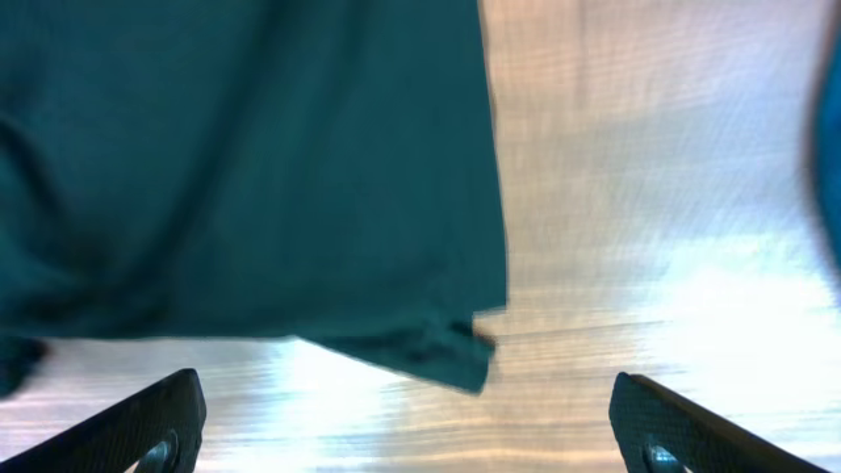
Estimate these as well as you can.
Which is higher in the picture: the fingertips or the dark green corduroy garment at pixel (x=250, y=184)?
the dark green corduroy garment at pixel (x=250, y=184)
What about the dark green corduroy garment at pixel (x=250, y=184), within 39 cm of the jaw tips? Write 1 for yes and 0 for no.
1
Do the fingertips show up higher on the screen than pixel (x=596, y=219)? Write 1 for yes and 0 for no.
0
